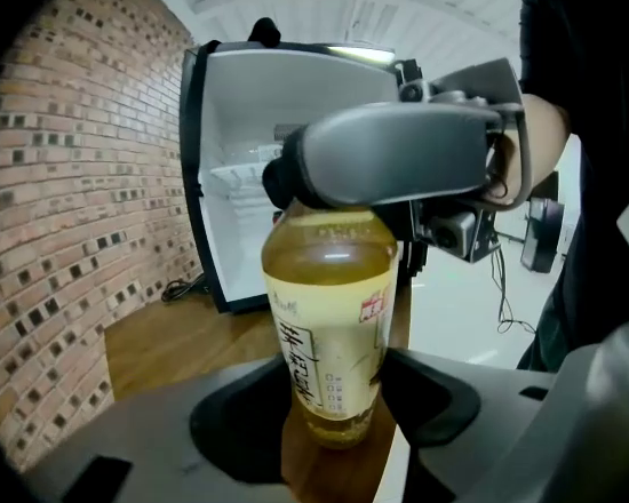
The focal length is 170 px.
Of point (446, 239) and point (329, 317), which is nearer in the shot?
point (329, 317)

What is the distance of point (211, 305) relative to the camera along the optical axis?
0.356m

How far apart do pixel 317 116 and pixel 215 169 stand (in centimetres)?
34.1

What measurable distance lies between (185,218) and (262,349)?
115.8cm

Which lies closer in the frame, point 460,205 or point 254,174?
point 460,205

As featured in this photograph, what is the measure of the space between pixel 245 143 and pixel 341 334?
514 mm

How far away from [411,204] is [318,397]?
0.138 meters

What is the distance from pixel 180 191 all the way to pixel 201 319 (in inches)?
41.87

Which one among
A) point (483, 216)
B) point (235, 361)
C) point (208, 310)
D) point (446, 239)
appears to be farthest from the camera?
point (208, 310)

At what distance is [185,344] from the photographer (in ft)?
0.788

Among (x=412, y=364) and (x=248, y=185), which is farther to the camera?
(x=248, y=185)

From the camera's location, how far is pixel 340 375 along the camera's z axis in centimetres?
6.0

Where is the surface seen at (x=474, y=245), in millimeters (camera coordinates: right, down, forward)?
(104, -6, 86)

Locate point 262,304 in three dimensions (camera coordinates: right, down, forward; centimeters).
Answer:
(-10.5, 10.6, 33.2)

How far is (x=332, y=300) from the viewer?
0.167 feet

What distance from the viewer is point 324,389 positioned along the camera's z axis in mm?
63

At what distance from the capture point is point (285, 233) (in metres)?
0.059

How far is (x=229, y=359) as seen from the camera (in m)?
0.213

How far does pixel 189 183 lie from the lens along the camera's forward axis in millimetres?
227

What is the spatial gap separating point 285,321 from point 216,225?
0.912 feet

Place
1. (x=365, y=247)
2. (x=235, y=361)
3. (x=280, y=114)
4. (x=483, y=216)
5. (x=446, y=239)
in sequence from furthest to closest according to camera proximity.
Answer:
(x=280, y=114) > (x=235, y=361) > (x=446, y=239) > (x=483, y=216) > (x=365, y=247)

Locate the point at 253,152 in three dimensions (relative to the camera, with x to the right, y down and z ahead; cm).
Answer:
(-16.5, -26.2, 41.9)

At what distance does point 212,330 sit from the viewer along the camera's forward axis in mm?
274
